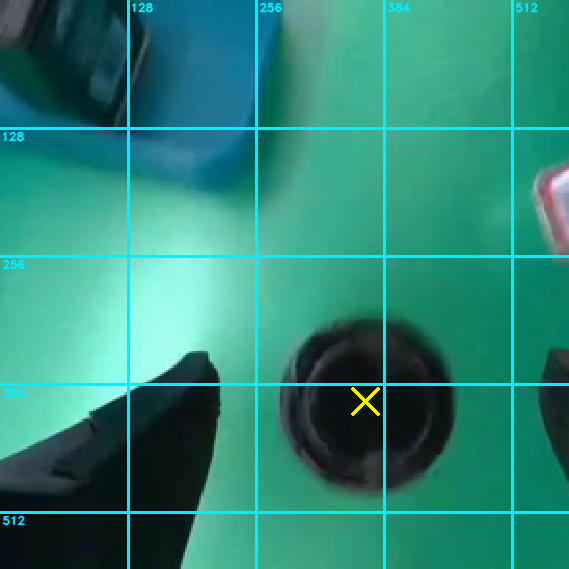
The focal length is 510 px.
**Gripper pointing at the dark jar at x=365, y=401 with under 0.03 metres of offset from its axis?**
Yes

